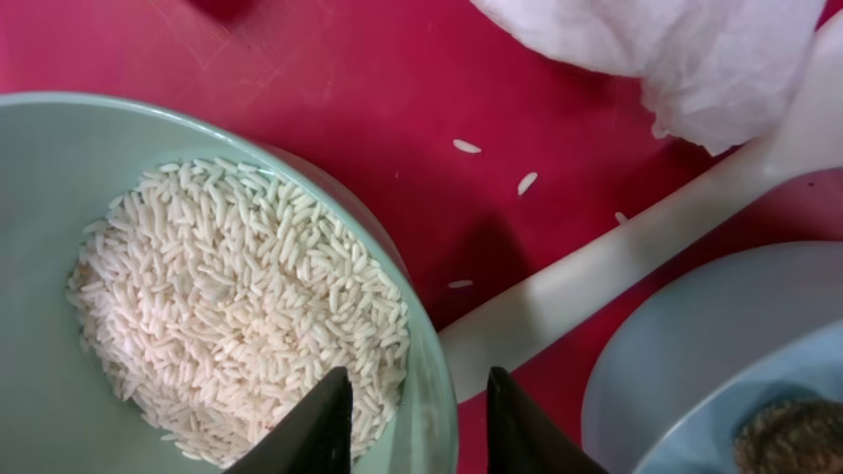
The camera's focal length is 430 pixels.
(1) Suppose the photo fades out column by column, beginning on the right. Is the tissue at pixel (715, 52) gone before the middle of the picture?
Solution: yes
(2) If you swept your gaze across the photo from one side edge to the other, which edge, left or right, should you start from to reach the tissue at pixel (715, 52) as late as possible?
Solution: left
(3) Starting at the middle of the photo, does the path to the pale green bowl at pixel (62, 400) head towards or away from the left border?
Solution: towards
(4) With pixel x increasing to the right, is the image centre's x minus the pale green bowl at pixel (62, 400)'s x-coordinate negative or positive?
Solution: positive
